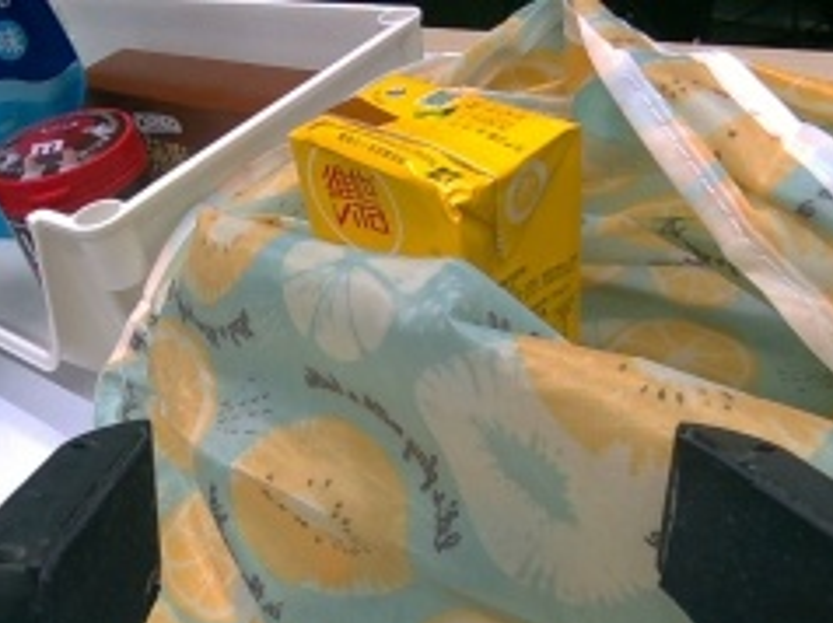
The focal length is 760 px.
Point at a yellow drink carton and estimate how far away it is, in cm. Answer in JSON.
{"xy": [442, 180], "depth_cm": 16.4}
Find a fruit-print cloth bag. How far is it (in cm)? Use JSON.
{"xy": [477, 474], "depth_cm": 13.3}
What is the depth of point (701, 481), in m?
0.085
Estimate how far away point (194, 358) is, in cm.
18.1
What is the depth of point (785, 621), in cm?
7.4
